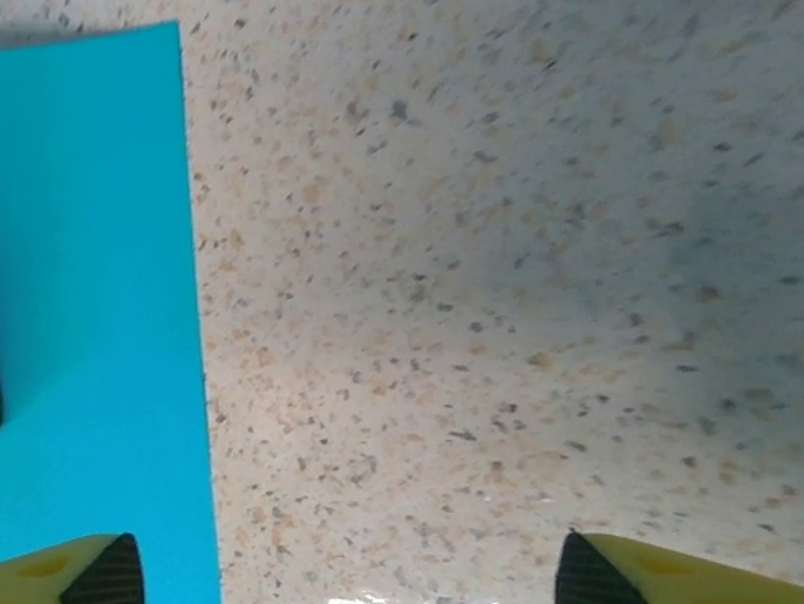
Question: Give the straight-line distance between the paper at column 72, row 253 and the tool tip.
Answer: Straight-line range from the fingertips to the paper at column 72, row 253: 13.6 cm.

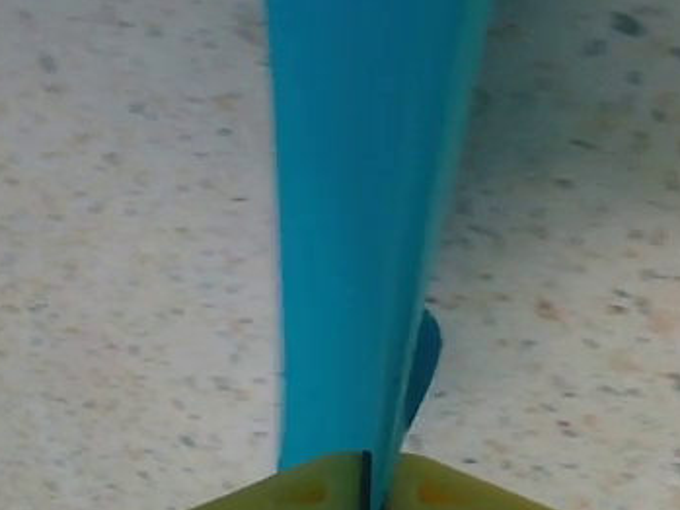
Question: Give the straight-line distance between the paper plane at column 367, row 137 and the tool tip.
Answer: Straight-line range from the fingertips to the paper plane at column 367, row 137: 7.1 cm.

